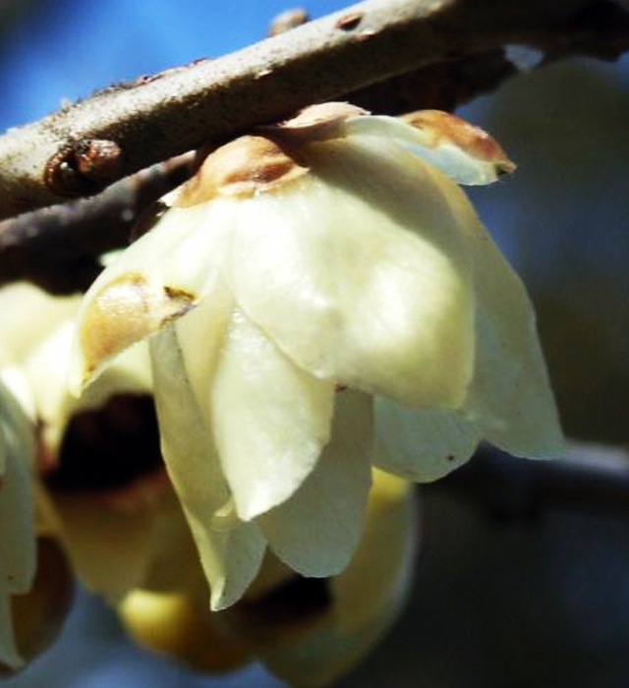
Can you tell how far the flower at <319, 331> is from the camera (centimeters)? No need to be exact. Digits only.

12

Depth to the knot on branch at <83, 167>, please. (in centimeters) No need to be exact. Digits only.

12

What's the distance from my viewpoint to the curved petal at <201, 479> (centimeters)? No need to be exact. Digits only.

12

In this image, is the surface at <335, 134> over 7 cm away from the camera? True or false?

true

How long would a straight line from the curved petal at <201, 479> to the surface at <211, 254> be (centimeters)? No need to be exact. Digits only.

1

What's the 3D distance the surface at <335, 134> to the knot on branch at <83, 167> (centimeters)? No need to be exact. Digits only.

1

